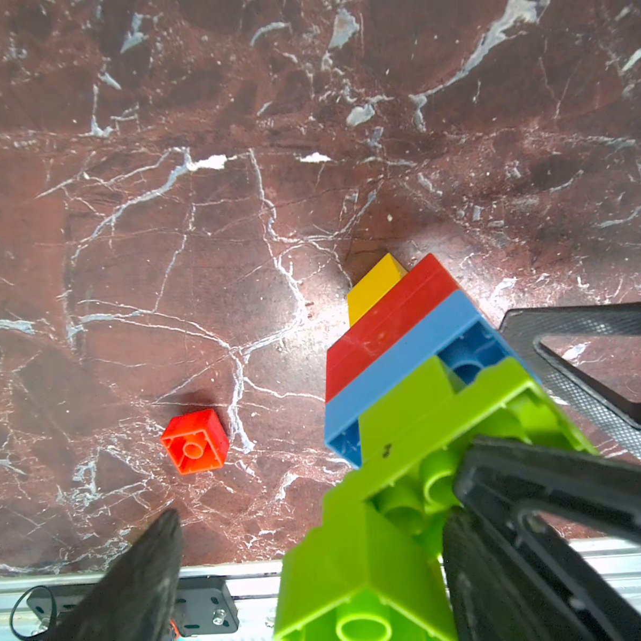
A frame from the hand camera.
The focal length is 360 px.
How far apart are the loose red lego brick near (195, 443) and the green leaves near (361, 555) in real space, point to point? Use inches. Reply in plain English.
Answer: Straight-line distance, the loose red lego brick near (195, 443) to the green leaves near (361, 555): 6.9 inches.
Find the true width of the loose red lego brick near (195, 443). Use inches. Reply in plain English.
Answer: Measured across, the loose red lego brick near (195, 443) comes to 1.6 inches.
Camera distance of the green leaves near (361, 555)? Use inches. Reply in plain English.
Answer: In this image, the depth of the green leaves near (361, 555) is roughly 3.2 inches.
